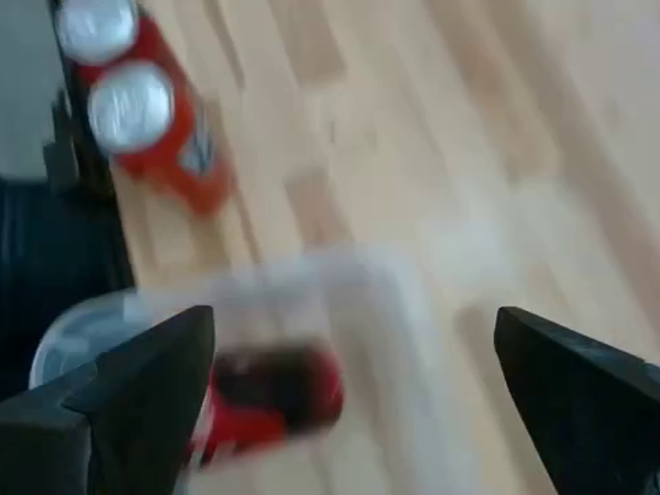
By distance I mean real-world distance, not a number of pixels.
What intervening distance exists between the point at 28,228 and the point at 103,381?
1.518ft

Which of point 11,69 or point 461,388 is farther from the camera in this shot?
point 11,69

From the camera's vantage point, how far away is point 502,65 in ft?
1.29

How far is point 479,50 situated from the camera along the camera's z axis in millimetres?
398

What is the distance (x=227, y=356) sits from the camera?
13.64 inches

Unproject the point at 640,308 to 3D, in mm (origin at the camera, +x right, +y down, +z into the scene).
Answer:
(231, 46, 339)

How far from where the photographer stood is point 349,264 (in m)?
0.36

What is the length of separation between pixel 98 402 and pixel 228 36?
0.42 m

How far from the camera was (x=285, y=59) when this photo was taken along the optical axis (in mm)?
407

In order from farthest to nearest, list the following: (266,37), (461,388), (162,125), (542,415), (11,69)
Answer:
(11,69) > (266,37) > (461,388) > (162,125) > (542,415)

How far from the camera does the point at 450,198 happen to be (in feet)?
1.21

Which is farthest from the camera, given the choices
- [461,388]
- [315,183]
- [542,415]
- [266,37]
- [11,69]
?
[11,69]

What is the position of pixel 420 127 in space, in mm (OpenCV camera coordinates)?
(76, -103, 384)

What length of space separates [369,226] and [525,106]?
6.65 inches

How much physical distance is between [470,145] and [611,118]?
117 mm

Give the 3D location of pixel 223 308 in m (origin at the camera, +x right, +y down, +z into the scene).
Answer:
(-0.086, 0.049, 0.356)

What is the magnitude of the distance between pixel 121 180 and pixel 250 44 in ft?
0.57

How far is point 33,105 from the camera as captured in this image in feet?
3.84

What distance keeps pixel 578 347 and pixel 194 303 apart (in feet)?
1.04

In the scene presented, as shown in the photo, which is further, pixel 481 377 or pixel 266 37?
pixel 266 37

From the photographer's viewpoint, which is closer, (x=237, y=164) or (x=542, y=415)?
(x=542, y=415)

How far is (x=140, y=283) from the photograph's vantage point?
0.36 metres

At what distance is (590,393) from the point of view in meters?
0.08
